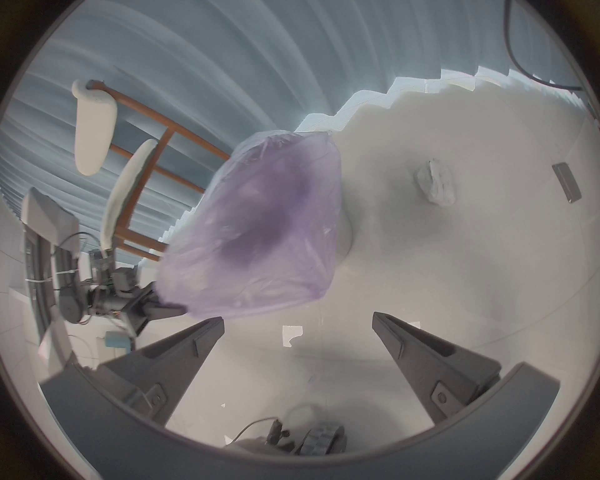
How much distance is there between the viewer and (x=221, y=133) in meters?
0.511

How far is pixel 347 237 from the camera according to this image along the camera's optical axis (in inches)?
14.54

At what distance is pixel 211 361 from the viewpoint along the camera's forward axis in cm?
53.2

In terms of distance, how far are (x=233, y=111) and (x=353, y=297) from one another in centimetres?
73.7

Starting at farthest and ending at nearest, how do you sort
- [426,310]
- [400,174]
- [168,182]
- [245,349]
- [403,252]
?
[168,182] → [245,349] → [400,174] → [403,252] → [426,310]

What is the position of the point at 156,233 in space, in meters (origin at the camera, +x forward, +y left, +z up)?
(1.265, 1.384, 0.064)

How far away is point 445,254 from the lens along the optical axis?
0.255 meters

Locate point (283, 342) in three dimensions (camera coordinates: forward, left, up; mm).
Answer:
(393, 41, -274)

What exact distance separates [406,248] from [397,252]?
0.021 m

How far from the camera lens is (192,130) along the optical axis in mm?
479

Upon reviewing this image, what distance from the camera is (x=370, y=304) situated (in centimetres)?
31.3

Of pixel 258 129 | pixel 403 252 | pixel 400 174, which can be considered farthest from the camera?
pixel 258 129

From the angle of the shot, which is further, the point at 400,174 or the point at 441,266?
the point at 400,174

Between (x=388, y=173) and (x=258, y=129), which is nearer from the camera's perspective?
(x=388, y=173)

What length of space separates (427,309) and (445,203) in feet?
0.724

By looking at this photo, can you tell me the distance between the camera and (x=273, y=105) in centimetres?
46.7

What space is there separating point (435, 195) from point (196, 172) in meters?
0.964

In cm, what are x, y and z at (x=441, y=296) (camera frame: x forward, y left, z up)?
(23.9, -27.3, -10.7)

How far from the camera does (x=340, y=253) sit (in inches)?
14.52

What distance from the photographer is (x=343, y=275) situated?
0.368m

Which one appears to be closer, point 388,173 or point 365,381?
point 365,381

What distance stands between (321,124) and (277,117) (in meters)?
0.183

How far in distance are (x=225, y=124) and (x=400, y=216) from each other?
0.660m
